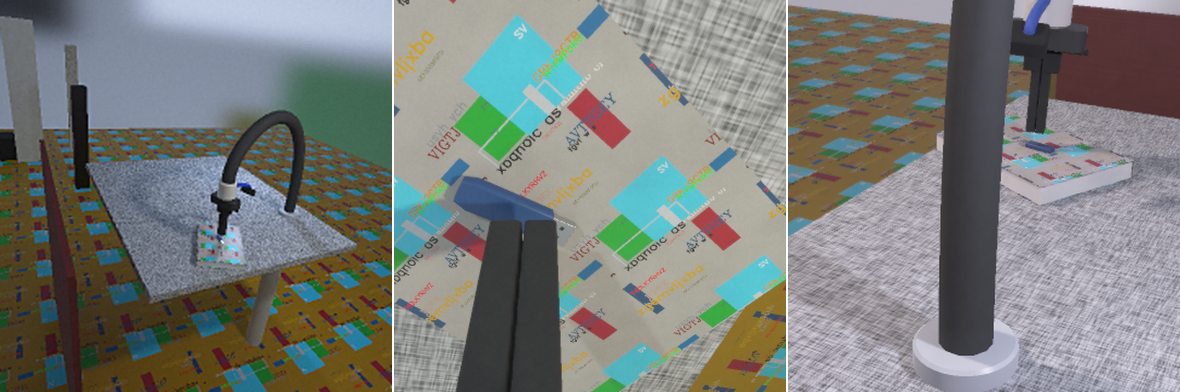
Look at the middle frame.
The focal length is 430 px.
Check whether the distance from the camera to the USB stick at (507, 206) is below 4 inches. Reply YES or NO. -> NO
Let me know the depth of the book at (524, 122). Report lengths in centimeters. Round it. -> 17 centimeters
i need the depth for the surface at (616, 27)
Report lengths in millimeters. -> 156 millimeters
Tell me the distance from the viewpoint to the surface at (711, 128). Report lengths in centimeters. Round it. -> 18 centimeters
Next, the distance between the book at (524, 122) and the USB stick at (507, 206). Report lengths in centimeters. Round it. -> 4 centimeters
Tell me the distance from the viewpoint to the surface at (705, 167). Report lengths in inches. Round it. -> 8 inches
